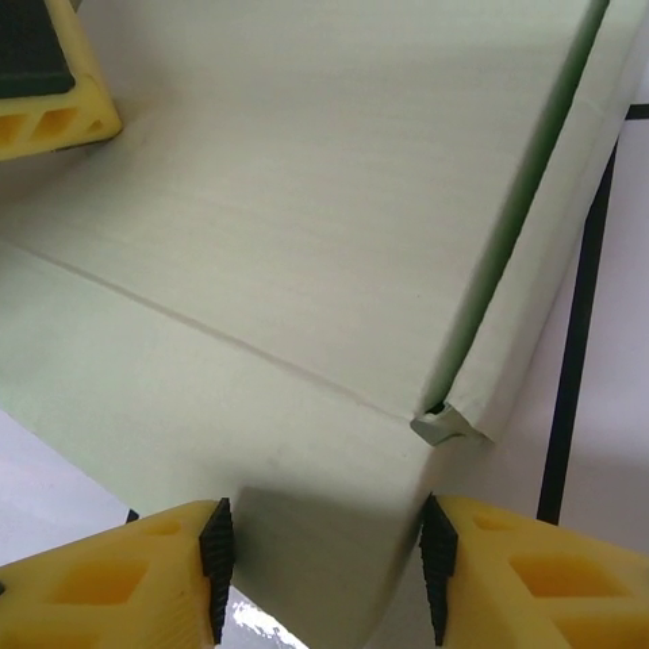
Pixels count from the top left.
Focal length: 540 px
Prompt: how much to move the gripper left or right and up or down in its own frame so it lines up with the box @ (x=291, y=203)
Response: Left by 0.3 inches / up by 1.9 inches.

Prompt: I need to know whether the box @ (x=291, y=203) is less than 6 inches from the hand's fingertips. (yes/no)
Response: Yes.

